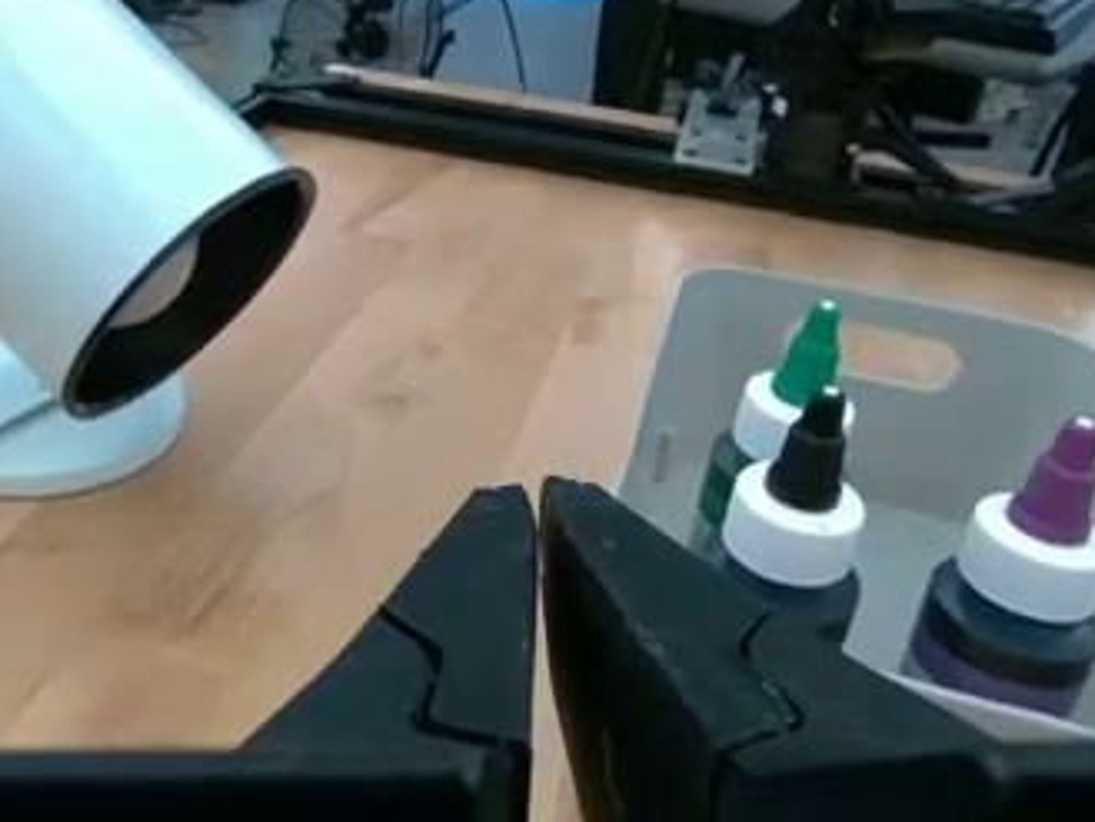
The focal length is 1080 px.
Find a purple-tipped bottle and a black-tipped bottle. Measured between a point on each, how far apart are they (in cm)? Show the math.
Purple-tipped bottle: at (1010, 630), depth ≈ 22.5 cm
Black-tipped bottle: at (797, 514), depth ≈ 23.1 cm
Difference across the image ≈ 4.9 cm
Depth difference = 23.1 - 22.5 = 0.6 cm
Total distance = √(difference across the image² + depth difference²) = √(4.9² + 0.6²) = 4.9 cm
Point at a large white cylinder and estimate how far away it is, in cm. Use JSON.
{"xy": [94, 181], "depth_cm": 31.4}
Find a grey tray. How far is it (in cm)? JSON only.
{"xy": [943, 447], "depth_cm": 38.9}
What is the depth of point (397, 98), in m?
0.789
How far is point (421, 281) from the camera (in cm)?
55.4
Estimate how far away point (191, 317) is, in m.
0.380
